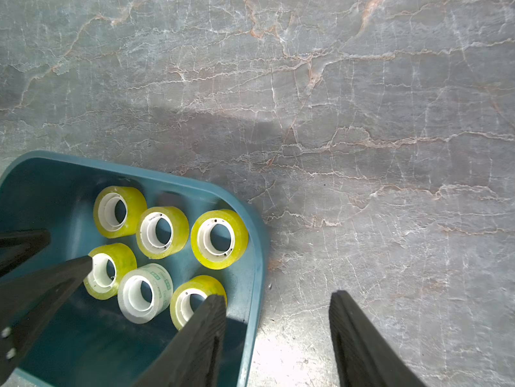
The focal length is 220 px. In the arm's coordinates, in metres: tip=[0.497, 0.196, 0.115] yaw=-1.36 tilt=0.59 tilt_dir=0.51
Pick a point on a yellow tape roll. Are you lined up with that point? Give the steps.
Yellow tape roll: at (102, 286)
Spot straight below the gripper: (300, 262)
Offset right in the image ~ -0.190 m
Offset up in the image ~ -0.029 m
Image right, in the arm's axes = (cos(yaw), sin(yaw)) = (cos(-1.36), sin(-1.36)) = (0.209, -0.978)
Image up, in the arm's axes = (-sin(yaw), cos(yaw)) = (0.978, 0.209)
Move = offset right * image right + offset up * image up = -0.190 * (0.209, -0.978) + (-0.029) * (0.978, 0.209) = (-0.068, 0.180) m
New position = tip + move = (0.497, 0.196) + (-0.068, 0.180) = (0.429, 0.376) m
Distance to move = sqrt((-0.068)**2 + 0.180**2) = 0.192 m
Lined up (within 0.02 m)? 0.192 >= 0.02, so no
